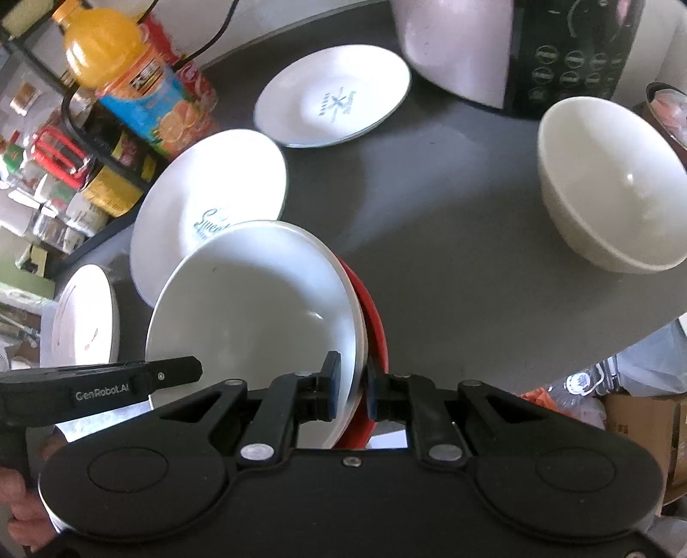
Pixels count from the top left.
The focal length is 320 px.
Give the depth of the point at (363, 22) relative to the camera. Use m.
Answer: 0.348 m.
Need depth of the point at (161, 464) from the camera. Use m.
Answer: 0.046 m.
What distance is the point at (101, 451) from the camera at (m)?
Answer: 0.044 m.
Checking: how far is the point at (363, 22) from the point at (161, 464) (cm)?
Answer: 51.5 cm.
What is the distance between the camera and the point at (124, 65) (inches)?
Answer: 7.8 in.
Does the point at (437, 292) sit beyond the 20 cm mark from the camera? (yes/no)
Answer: Yes.
